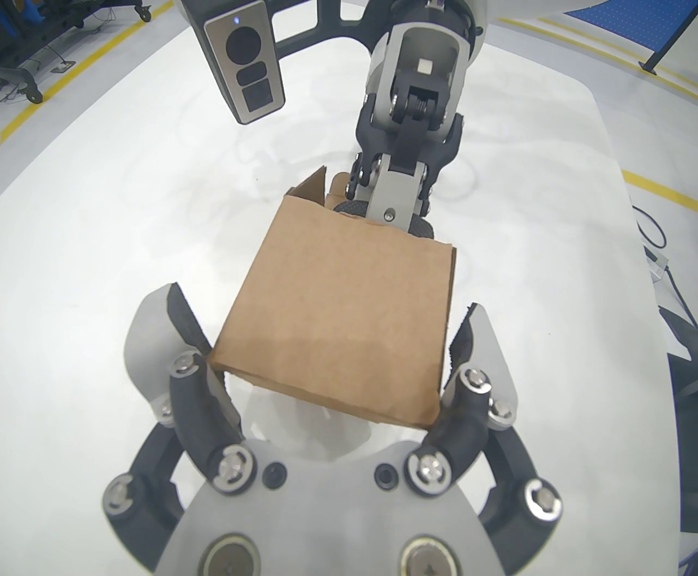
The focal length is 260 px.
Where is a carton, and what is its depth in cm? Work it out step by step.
Pixel: (349, 283)
Endpoints: (254, 259), (444, 341)
Size in the image = sqrt((444 - 254)**2 + (341 - 259)**2) = 207 px
True size ~ 8.3 cm
Distance from the camera = focal length * true size / size in the image = 260 * 8.3 / 207 = 10.4 cm
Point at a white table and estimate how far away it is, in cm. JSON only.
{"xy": [110, 228], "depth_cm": 19.6}
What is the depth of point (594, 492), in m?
0.151
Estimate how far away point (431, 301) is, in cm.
10.6
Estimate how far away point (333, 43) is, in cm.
33.4
